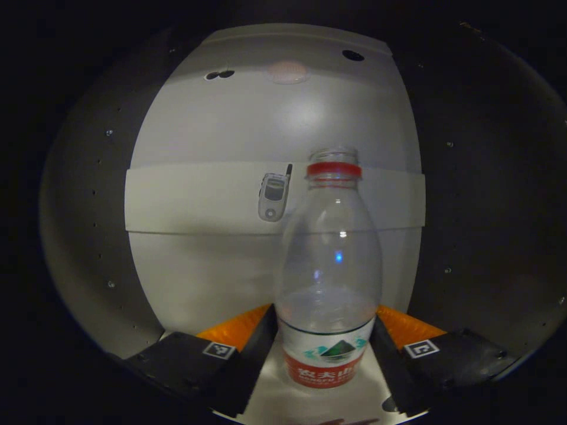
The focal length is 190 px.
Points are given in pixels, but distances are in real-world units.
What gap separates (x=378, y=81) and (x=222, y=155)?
23.2 cm

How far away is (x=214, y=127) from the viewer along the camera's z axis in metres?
0.167

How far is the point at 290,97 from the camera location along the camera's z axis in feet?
0.565

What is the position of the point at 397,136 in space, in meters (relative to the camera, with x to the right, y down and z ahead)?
(0.133, -0.107, 0.182)

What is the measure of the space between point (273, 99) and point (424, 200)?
0.227 meters

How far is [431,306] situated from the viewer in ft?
0.514

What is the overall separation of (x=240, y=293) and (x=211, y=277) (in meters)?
0.036

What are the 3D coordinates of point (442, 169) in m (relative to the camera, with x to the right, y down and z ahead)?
(0.179, -0.059, 0.156)

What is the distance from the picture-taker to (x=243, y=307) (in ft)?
0.585

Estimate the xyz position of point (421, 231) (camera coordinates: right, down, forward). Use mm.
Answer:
(172, 27, 191)

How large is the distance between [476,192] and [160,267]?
34.1 cm

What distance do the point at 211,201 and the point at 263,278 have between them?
0.319ft

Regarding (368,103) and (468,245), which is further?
(368,103)

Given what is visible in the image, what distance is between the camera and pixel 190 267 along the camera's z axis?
0.173m

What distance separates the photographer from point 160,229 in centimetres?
16.6

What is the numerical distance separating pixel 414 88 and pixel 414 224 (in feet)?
0.757

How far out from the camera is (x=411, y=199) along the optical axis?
0.607ft

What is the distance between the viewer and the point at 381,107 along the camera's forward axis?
17.9 centimetres

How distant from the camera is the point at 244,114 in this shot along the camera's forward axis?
6.66 inches

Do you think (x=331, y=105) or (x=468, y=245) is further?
(x=331, y=105)
